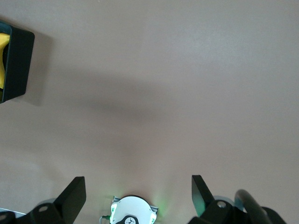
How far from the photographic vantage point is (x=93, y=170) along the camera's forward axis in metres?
0.710

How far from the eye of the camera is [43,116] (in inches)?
26.36

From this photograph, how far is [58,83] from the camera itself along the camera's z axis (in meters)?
0.625

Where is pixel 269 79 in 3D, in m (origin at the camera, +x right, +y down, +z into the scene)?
(0.359, -0.100, 0.540)

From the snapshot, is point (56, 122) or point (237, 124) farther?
point (56, 122)

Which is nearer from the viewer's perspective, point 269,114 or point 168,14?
point 168,14

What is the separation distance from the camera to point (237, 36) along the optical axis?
0.518 metres

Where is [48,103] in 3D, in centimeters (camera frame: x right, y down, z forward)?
(-37.1, -3.6, 65.1)

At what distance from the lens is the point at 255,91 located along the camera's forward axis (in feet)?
1.821

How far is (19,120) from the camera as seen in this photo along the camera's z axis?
0.685 metres

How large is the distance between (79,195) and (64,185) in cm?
72.5

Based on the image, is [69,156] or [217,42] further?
[69,156]

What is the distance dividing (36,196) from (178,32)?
877mm

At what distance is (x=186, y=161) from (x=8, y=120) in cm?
69.4

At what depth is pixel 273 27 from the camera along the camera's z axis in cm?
50.1

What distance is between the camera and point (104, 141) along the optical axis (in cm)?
66.7

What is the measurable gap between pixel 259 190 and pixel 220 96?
0.385m

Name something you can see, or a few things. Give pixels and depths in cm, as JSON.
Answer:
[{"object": "box", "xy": [18, 65], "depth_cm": 55.6}]
